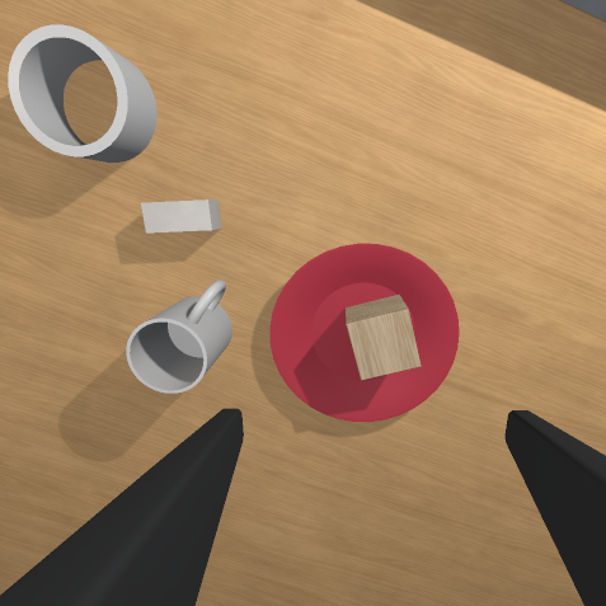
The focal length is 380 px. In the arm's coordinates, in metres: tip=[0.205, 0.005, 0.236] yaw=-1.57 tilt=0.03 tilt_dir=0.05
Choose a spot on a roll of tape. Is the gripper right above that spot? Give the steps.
Roll of tape: at (46, 87)
Where the gripper would land: (351, 272)
Error right in the picture ≈ -0.258 m
Error up in the picture ≈ 0.159 m
Picture right, in the arm's axes = (cos(yaw), sin(yaw)) = (cos(-1.57), sin(-1.57)) = (0.001, -1.000)
Picture up, in the arm's axes = (-sin(yaw), cos(yaw)) = (1.000, 0.001)
Move = error right * picture right + error up * picture up = -0.258 * (0.001, -1.000) + 0.159 * (1.000, 0.001) = (0.159, 0.258) m
New position = tip + move = (0.205, 0.005) + (0.159, 0.258) = (0.364, 0.263) m
Length of the move = sqrt(0.159^2 + 0.258^2) = 0.303 m
Lined up (within 0.02 m)? 0.303 >= 0.02, so no
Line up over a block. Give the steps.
Block: at (381, 337)
Where the gripper would land: (351, 272)
Error right in the picture ≈ 0.025 m
Error up in the picture ≈ -0.049 m
Picture right, in the arm's axes = (cos(yaw), sin(yaw)) = (cos(-1.57), sin(-1.57)) = (0.001, -1.000)
Picture up, in the arm's axes = (-sin(yaw), cos(yaw)) = (1.000, 0.001)
Move = error right * picture right + error up * picture up = 0.025 * (0.001, -1.000) + (-0.049) * (1.000, 0.001) = (-0.049, -0.025) m
New position = tip + move = (0.205, 0.005) + (-0.049, -0.025) = (0.156, -0.020) m
Length of the move = sqrt((-0.049)^2 + (-0.025)^2) = 0.055 m
Already lined up (within 0.02 m)? 0.055 >= 0.02, so no
